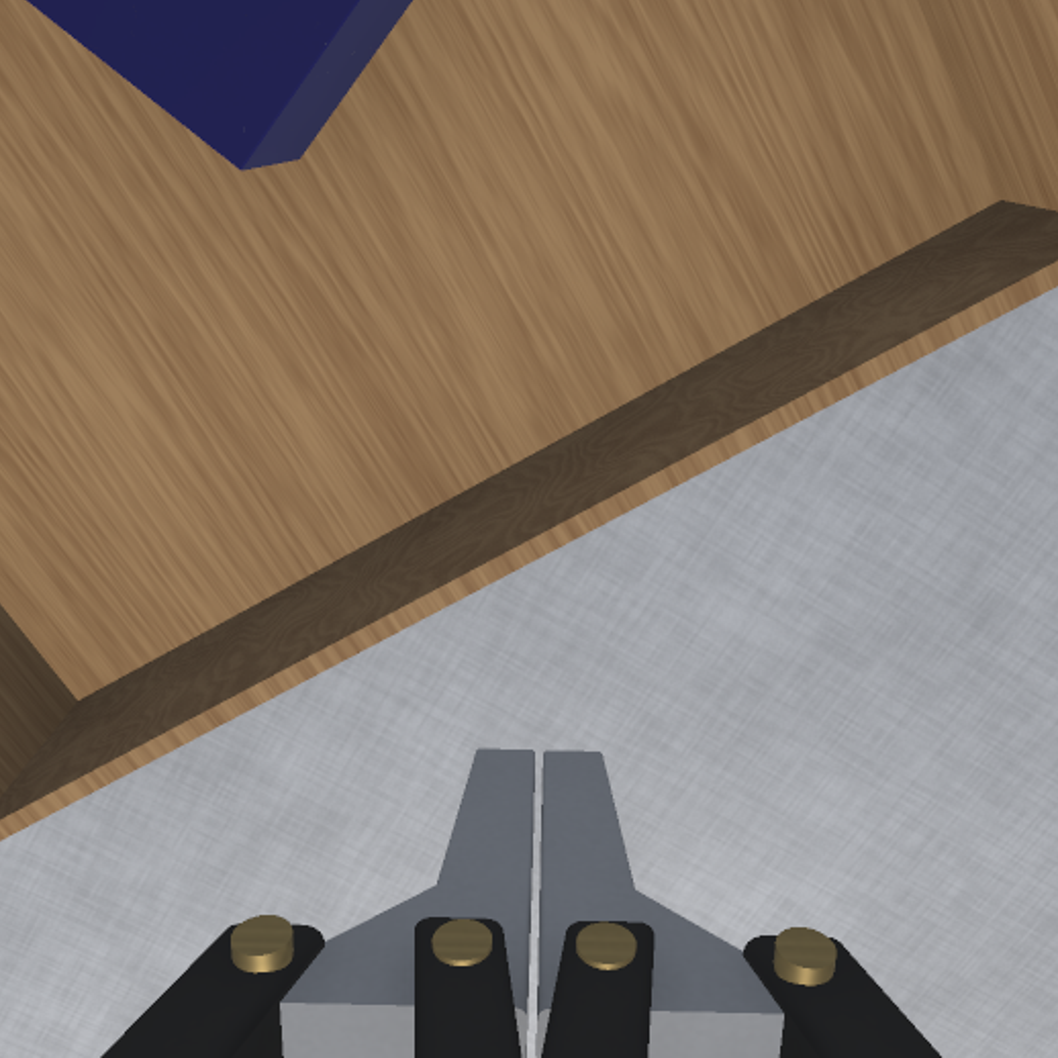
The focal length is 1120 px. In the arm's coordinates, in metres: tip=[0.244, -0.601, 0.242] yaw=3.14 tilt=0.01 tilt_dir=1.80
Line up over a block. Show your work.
Block: pixel (227, 35)
Spot straight below the gripper: (547, 417)
Offset right in the image ≈ -0.056 m
Offset up in the image ≈ 0.079 m
Image right, in the arm's axes = (cos(yaw), sin(yaw)) = (cos(3.14), sin(3.14)) = (-1.000, 0.002)
Image up, in the arm's axes = (-sin(yaw), cos(yaw)) = (-0.002, -1.000)
Move = offset right × image right + offset up × image up = -0.056 × (-1.000, 0.002) + 0.079 × (-0.002, -1.000) = (0.056, -0.079) m
New position = tip + move = (0.244, -0.601) + (0.056, -0.079) = (0.300, -0.680) m
Length of the move = √(0.056² + (-0.079)²) = 0.097 m
Lined up before the move (within 0.02 m)? 0.097 ≥ 0.02, so no
